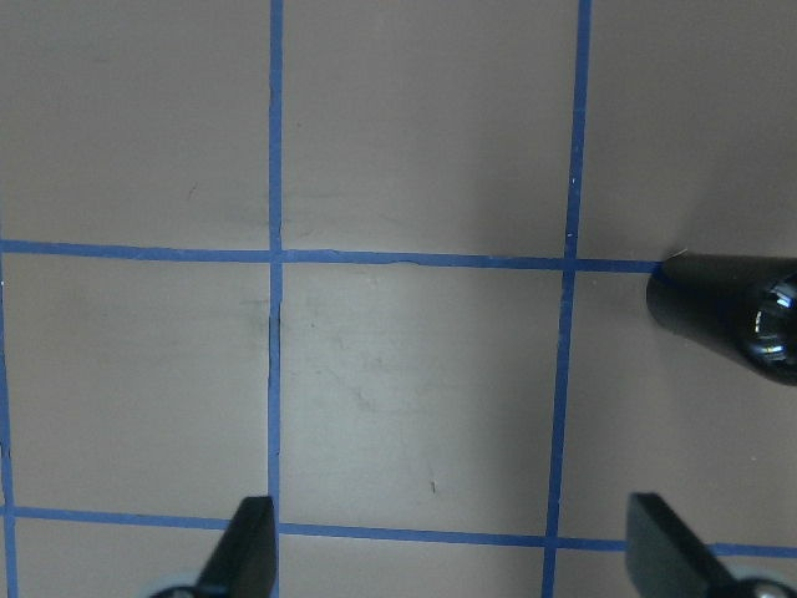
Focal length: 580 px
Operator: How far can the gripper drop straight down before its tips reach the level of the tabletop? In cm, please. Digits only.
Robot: 32.2
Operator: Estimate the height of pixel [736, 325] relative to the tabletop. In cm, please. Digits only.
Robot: 14.5
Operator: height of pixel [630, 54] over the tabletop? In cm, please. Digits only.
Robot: 0.0
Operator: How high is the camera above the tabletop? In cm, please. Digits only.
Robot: 47.6
